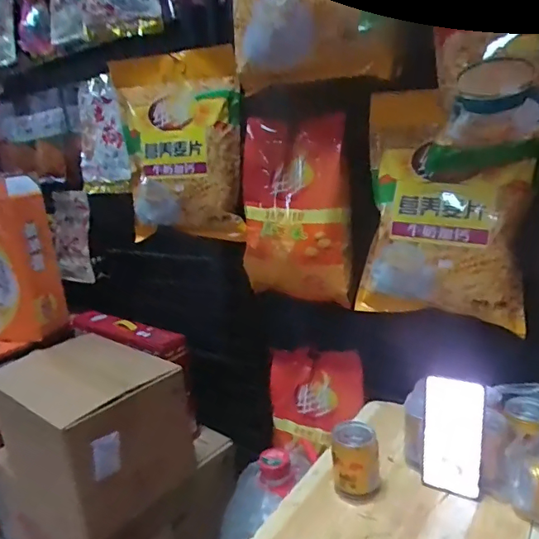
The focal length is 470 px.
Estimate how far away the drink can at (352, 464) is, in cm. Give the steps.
Edge pixels: (353, 419), (357, 499)
Actual size parallel to the image plane ≈ 11.2 cm
Size in the image = sqrt((357 - 353)^2 + (499 - 419)^2) = 80 px
Distance from the camera = focal length * actual size / size in the image = 470 * 11.2 / 80 = 65.8 cm
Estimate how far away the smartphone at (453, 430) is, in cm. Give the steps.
Edge pixels: (456, 379), (450, 493)
Actual size parallel to the image plane ≈ 15.6 cm
Size in the image = sqrt((456 - 450)^2 + (493 - 379)^2) = 114 px
Distance from the camera = focal length * actual size / size in the image = 470 * 15.6 / 114 = 64.3 cm
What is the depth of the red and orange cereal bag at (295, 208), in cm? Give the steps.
Edge pixels: (309, 117), (312, 300)
Actual size parallel to the image plane ≈ 35.5 cm
Size in the image = sqrt((312 - 309)^2 + (300 - 117)^2) = 183 px
Distance from the camera = focal length * actual size / size in the image = 470 * 35.5 / 183 = 91.2 cm
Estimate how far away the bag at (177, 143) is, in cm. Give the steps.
Edge pixels: (170, 53), (199, 236)
Actual size parallel to the image plane ≈ 38.5 cm
Size in the image = sqrt((199 - 170)^2 + (236 - 53)^2) = 185 px
Distance from the camera = focal length * actual size / size in the image = 470 * 38.5 / 185 = 97.8 cm
